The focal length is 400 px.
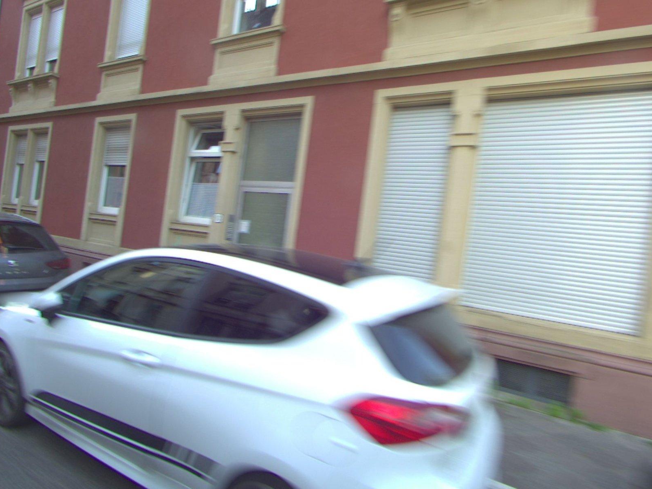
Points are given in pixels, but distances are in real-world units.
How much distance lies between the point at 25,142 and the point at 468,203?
1223cm

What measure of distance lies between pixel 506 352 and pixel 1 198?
43.6 feet

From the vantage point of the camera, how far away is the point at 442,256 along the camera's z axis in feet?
17.0

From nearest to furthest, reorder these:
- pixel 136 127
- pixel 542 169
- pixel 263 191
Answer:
pixel 542 169
pixel 263 191
pixel 136 127

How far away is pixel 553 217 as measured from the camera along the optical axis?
484 centimetres

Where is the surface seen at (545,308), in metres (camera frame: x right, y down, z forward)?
(2.57, 0.72, 4.80)

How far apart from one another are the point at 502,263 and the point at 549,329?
0.90m

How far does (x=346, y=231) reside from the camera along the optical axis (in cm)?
587

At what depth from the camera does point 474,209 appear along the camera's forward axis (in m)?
5.21

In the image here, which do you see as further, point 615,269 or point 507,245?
point 507,245

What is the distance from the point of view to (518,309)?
4.91 meters

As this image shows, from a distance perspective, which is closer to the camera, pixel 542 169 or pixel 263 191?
pixel 542 169

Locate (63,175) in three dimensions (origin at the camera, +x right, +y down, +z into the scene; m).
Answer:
(-6.47, -1.65, 9.72)

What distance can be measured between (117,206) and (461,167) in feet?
24.9

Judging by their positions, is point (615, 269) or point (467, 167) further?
point (467, 167)

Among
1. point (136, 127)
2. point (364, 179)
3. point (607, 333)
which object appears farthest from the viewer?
point (136, 127)

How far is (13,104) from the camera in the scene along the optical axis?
11.3 meters

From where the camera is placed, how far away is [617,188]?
455 cm

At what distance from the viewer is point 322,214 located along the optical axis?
6.10 m

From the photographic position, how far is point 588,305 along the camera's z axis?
459 cm

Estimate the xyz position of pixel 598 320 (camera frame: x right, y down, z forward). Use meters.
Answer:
(3.01, 0.81, 4.54)

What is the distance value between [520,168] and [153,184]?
21.7 feet

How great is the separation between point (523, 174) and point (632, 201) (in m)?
1.12
